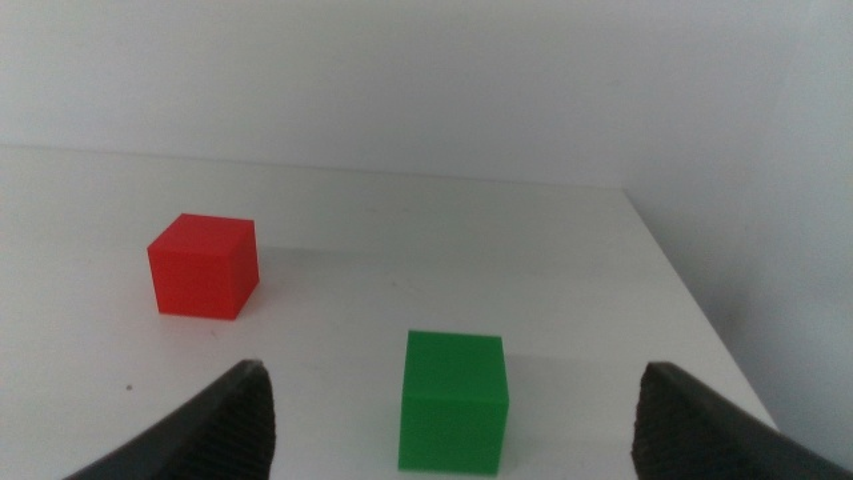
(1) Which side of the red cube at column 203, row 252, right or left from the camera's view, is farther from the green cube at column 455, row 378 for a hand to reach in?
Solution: left
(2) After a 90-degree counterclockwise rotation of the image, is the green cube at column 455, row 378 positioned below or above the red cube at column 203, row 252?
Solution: above
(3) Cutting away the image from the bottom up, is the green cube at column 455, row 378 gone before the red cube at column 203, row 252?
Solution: yes
